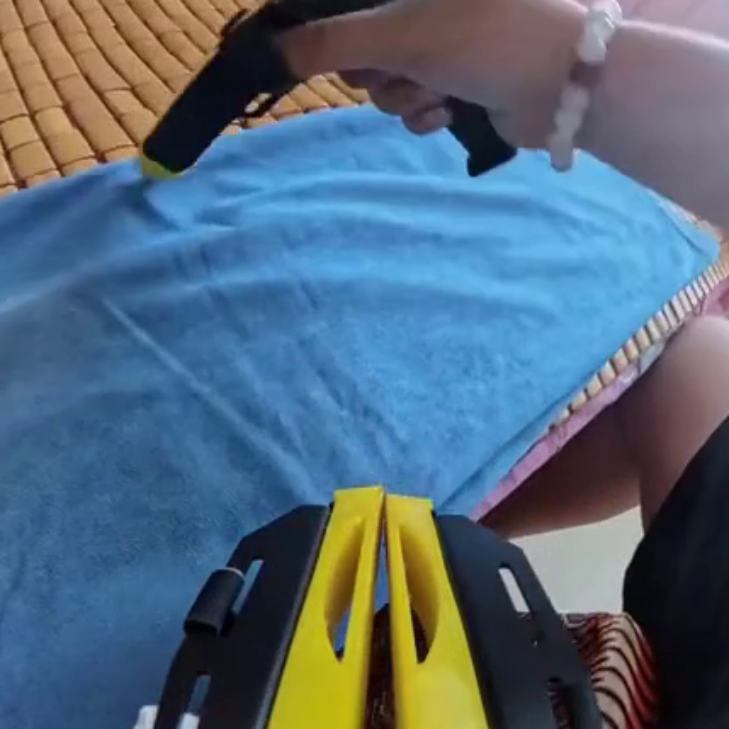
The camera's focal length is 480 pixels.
Query: Let me check the distance from the spot at (369, 254) to the spot at (284, 209). Report lengths in cm. Format: JSON
Result: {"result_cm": 5.0}
Query: Camera-to-spot at (675, 542) range, in cm? Format: JSON
Result: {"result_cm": 26.8}
Query: distance camera the spot at (369, 254)
Report lengths in cm. Format: JSON
Result: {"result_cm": 25.3}
